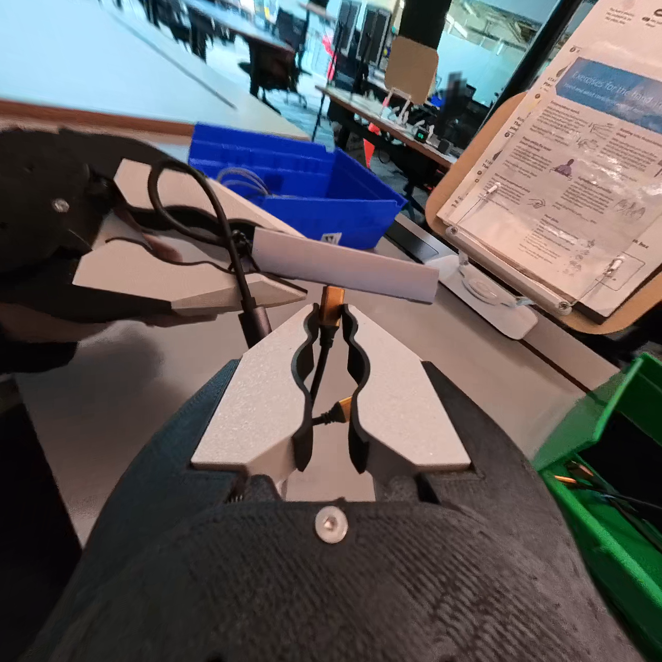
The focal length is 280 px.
which farther the blue plastic bin located at (304, 190) or the spot at pixel (488, 74) - the spot at pixel (488, 74)
camera depth of the spot at pixel (622, 378) - 0.324 m
the gold metal connector located at (331, 304) camera range - 0.141 m
the gold metal connector located at (331, 304) to the blue plastic bin located at (304, 190) dist - 0.521 m
